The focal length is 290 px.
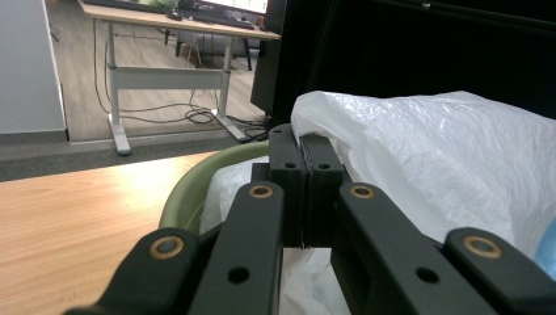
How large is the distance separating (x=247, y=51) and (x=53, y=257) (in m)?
3.476

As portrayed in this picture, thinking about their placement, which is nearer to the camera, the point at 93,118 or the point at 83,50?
the point at 93,118

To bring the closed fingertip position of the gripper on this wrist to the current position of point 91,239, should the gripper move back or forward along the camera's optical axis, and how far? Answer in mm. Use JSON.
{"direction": "forward", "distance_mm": 257}

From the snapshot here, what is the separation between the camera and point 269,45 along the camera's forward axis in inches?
74.11

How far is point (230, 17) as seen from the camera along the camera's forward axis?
172.0cm

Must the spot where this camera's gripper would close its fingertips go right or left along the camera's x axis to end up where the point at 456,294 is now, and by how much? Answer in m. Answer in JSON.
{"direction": "right", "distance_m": 0.024}

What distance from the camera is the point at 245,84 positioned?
3098 millimetres

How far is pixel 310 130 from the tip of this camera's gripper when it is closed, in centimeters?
1.4

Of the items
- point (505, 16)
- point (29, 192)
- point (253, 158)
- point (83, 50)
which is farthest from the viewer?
point (83, 50)

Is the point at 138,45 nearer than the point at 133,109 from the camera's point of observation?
No

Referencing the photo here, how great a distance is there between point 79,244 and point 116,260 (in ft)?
0.178

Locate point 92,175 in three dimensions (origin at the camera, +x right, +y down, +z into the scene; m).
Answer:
(-0.309, 0.029, 0.470)

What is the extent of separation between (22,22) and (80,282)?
4.825 ft

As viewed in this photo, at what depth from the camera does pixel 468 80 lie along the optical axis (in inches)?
40.73

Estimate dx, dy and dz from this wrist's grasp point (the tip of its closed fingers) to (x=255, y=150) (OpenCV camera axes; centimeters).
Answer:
(-2.5, -0.2, 14.8)

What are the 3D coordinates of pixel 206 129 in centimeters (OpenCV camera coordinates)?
(-50.6, -20.1, 202.2)

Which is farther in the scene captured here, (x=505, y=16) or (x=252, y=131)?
(x=252, y=131)

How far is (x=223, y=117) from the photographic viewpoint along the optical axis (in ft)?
7.086

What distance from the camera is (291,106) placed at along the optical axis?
193.4cm

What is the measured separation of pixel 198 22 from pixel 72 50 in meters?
2.133

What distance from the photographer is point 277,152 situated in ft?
0.313

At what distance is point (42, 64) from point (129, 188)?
133.6cm

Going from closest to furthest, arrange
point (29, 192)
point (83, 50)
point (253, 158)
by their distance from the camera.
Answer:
point (253, 158) < point (29, 192) < point (83, 50)

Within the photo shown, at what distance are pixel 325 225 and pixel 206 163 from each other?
0.144 m

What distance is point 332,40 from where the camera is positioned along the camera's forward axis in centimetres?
148.9

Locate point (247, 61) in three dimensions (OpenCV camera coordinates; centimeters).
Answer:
(-40.1, -126.1, 371.7)

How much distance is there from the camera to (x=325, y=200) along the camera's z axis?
8.6 cm
